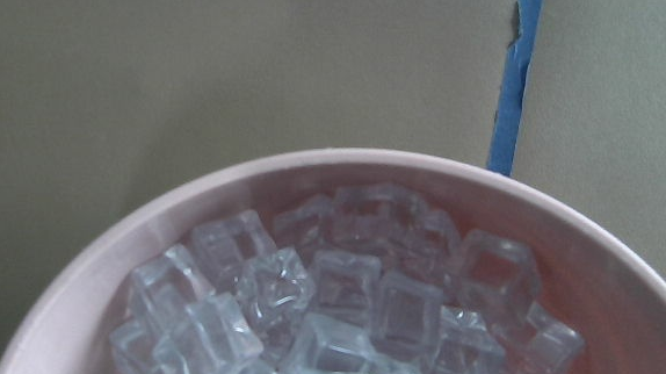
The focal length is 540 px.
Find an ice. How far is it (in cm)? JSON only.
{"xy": [226, 242], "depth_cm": 18.0}
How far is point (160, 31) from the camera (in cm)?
23.4
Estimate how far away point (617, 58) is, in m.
0.222
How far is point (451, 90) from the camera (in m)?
0.226
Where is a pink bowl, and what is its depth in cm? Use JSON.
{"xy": [56, 369], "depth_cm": 16.0}
